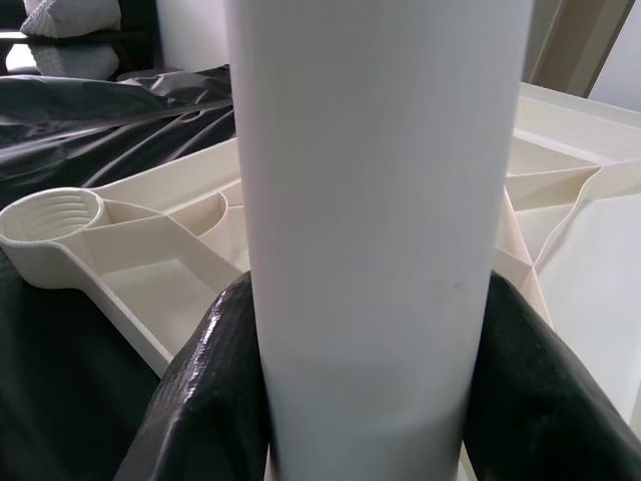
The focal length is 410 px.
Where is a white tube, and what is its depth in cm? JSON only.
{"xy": [406, 245], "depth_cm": 5.3}
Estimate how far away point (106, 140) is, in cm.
39.0
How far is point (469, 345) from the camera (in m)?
0.061
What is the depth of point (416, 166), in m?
0.051
